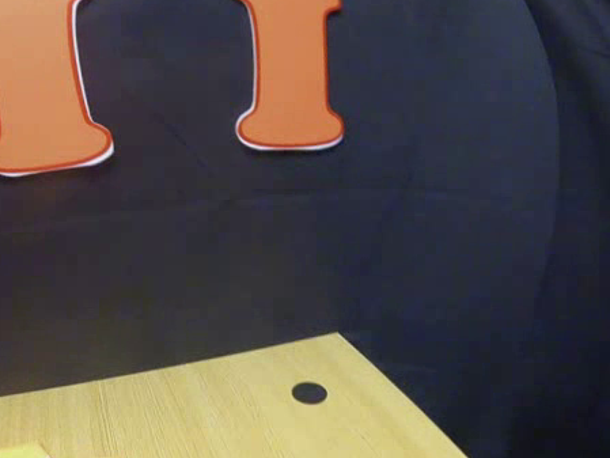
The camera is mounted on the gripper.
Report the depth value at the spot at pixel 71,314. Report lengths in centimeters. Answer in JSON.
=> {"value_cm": 51}
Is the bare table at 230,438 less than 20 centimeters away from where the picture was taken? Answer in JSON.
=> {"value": false}
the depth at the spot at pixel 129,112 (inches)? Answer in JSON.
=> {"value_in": 18}
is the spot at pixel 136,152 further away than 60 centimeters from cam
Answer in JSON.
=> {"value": false}
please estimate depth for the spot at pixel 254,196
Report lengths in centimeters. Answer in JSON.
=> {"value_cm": 58}
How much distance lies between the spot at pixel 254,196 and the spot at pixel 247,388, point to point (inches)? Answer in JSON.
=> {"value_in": 12}
